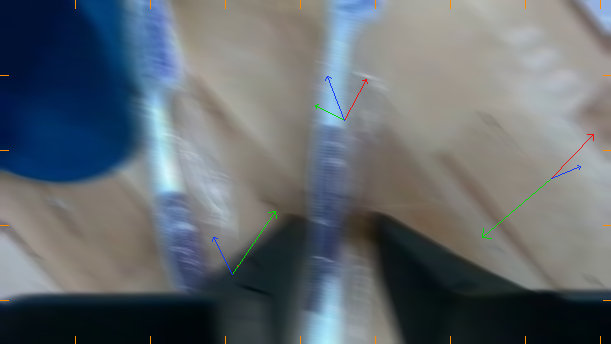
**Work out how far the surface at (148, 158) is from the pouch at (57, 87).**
~3.3 cm

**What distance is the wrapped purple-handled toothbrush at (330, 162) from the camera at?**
~10.5 cm

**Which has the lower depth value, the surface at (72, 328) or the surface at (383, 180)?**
the surface at (72, 328)

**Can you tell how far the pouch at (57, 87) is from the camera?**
~9.4 cm

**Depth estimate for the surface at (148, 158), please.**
~10.4 cm

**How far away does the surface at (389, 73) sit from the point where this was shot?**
~10.7 cm

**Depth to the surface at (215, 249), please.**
~10.6 cm

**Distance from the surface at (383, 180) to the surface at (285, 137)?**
~3.7 cm

